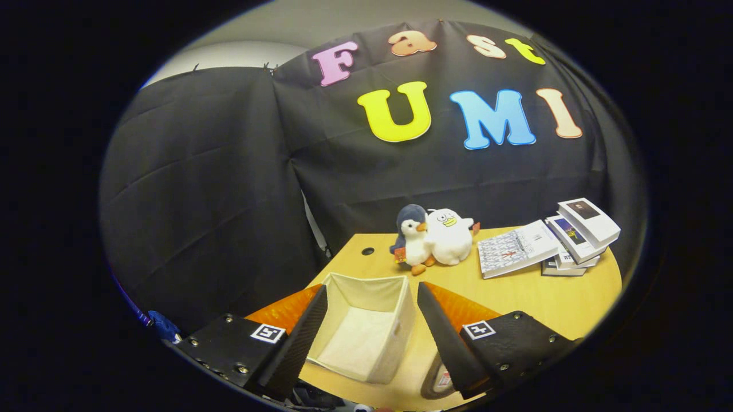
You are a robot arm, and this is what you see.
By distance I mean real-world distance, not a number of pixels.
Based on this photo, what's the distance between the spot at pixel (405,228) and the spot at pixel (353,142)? approximately 56.8 cm
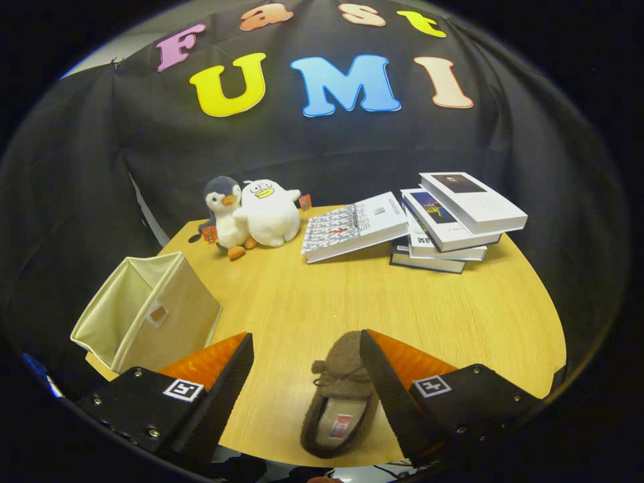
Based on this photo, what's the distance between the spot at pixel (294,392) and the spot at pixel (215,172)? approximately 89.9 cm
